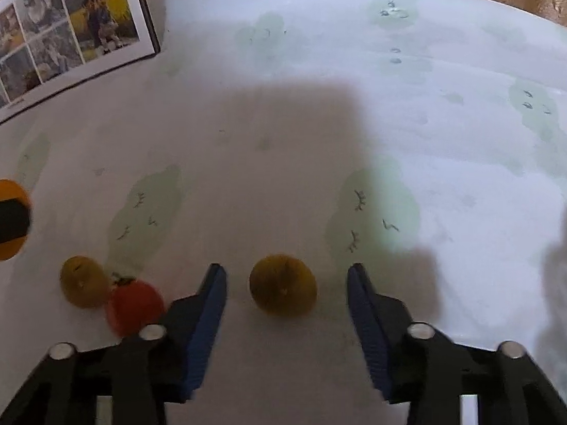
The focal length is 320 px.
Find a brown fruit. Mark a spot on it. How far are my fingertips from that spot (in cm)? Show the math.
Where the fingertips would meet: at (286, 280), depth ≈ 12.9 cm
Brown fruit: at (282, 281), depth ≈ 11.5 cm
Forward = object depth - fingertip depth = 11.5 - 12.9 = -1.4 cm
Right of the fingertips ≈ -0.2 cm
Down from the fingertips ≈ -0.3 cm
Straight-line distance = sqrt(forward^2 + right^2 + down^2) = sqrt((-1.4)^2 + (-0.2)^2 + (-0.3)^2) = 1.4 cm
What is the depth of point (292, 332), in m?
0.123
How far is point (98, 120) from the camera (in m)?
0.224
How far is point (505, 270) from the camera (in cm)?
11.9
